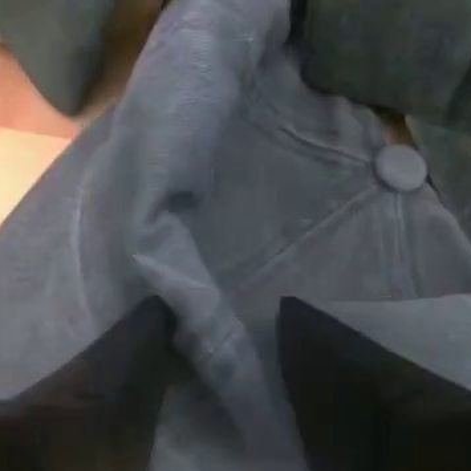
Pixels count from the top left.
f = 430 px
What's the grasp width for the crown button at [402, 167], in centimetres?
1.9 centimetres
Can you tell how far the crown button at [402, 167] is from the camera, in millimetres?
152 millimetres
